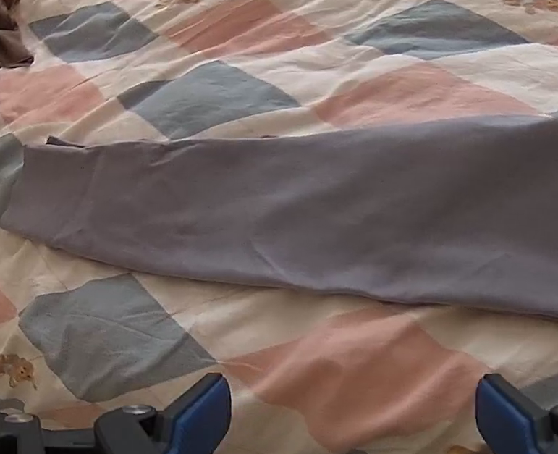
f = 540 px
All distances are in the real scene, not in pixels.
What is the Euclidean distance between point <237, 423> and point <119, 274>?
185 mm
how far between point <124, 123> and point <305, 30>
245 mm
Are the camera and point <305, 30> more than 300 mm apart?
yes
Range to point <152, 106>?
587 mm
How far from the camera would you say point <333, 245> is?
447 mm
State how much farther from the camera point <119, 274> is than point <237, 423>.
92 mm
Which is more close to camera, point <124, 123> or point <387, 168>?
point <387, 168>
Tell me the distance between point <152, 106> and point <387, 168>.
284 mm
